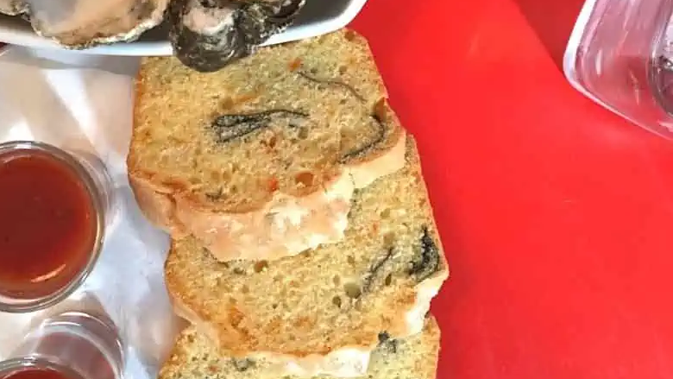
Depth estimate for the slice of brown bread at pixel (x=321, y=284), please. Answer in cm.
50.2
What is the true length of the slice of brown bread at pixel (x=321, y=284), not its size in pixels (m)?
0.078
